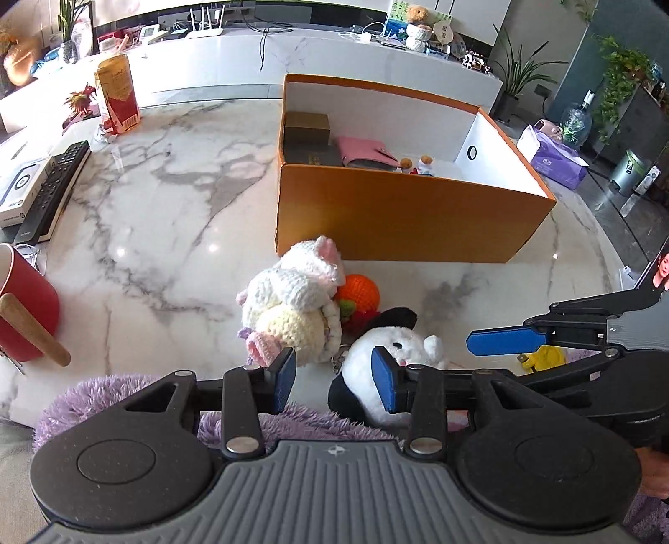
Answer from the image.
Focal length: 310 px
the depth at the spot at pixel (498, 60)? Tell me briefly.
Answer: 149 centimetres or so.
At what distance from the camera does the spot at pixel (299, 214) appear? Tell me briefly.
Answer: Roughly 26 centimetres from the viewpoint.
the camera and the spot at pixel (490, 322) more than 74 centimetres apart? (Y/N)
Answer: N
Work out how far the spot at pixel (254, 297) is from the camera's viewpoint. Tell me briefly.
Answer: 22 centimetres.
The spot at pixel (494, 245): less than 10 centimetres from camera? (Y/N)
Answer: N
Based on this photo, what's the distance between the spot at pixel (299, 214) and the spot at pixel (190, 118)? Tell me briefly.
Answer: roughly 36 centimetres
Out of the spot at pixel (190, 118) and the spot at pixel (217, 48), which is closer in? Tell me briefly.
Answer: Looks like the spot at pixel (190, 118).
